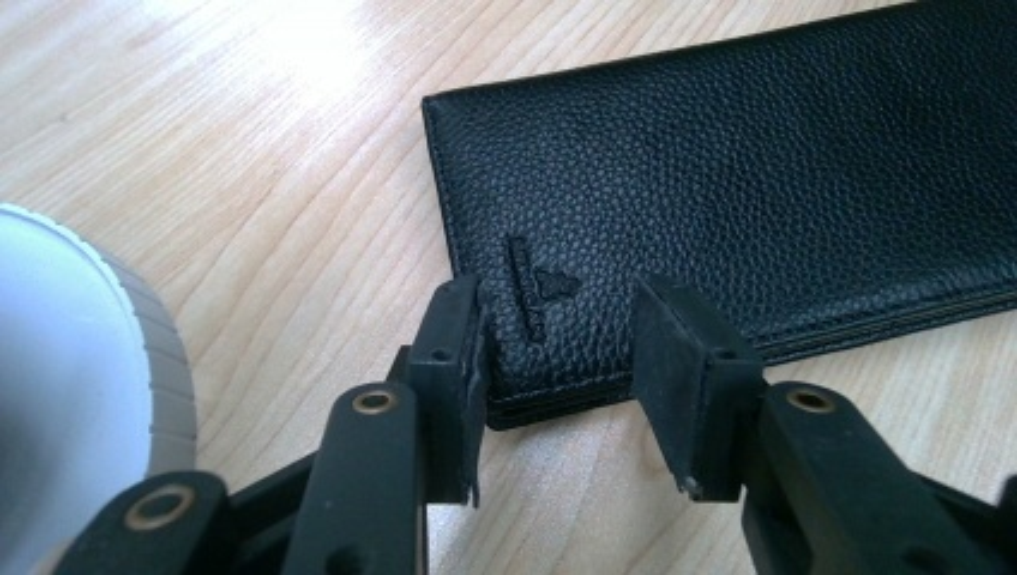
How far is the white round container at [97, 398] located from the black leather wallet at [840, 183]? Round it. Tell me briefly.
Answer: Estimated: 18 centimeters.
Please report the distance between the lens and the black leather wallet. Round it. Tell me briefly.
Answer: Its depth is about 13 centimeters.
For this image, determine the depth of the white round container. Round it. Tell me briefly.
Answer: Looks like 12 centimeters.
